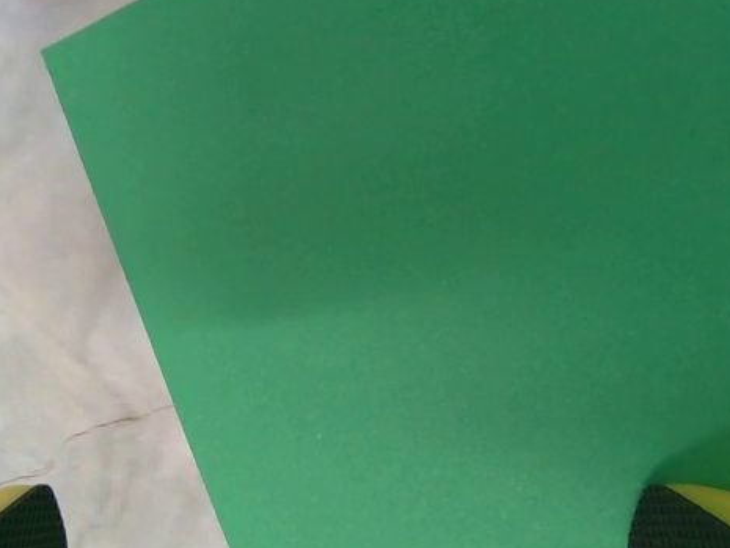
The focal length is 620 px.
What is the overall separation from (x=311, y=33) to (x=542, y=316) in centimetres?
5.2

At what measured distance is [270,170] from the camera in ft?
0.319

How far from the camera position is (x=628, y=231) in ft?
0.265

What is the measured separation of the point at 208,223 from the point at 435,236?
0.040m

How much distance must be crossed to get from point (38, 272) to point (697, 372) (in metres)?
0.122

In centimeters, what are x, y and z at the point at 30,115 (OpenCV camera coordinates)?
(-6.3, -3.0, 11.4)

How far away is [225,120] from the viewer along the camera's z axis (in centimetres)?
9.8

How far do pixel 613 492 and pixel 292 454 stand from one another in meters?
0.055

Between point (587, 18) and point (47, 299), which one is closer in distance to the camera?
point (587, 18)

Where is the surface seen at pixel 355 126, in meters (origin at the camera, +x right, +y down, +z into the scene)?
(-0.001, -0.021, 0.090)

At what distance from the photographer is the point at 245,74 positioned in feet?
0.308

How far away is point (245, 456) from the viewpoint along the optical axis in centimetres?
11.9

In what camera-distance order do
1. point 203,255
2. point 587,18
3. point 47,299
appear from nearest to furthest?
point 587,18
point 203,255
point 47,299

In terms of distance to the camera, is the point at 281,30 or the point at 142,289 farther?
the point at 142,289

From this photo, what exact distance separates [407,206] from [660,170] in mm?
33

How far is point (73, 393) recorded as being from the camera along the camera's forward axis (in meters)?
0.135

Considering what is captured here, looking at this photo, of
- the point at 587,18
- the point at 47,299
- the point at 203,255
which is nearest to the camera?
the point at 587,18

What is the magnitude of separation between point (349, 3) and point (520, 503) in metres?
0.080

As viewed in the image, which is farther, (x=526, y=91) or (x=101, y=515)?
(x=101, y=515)

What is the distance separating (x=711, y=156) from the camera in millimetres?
75

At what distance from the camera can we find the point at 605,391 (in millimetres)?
88

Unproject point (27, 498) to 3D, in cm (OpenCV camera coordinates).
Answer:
(-4.6, 3.1, 8.2)

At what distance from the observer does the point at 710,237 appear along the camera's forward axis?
0.078m
